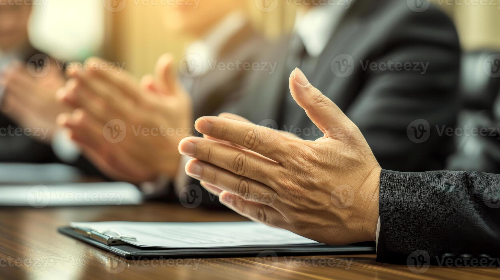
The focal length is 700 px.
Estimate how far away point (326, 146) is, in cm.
61.4
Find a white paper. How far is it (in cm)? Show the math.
Location: (199, 233)
Edges: (71, 225), (315, 241)
Size in pixels = √((315 − 71)² + (241 − 225)²) = 245 px
Real size ≈ 23.2 cm
Depth = focal length × real size / size in pixels = 700 × 23.2 / 245 = 66.3 cm
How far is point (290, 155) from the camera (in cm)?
61.4
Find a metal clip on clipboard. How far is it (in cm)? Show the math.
Location: (104, 236)
Edges: (73, 229), (136, 239)
Size in pixels = √((136 − 73)² + (239 − 229)²) = 64 px
Real size ≈ 5.7 cm
Depth = focal length × real size / size in pixels = 700 × 5.7 / 64 = 62.3 cm
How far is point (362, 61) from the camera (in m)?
0.956
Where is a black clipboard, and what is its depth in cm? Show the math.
Location: (212, 251)
Edges: (60, 231), (372, 251)
Size in pixels = √((372 − 60)² + (251 − 231)²) = 313 px
Real size ≈ 27.0 cm
Depth = focal length × real size / size in pixels = 700 × 27.0 / 313 = 60.4 cm
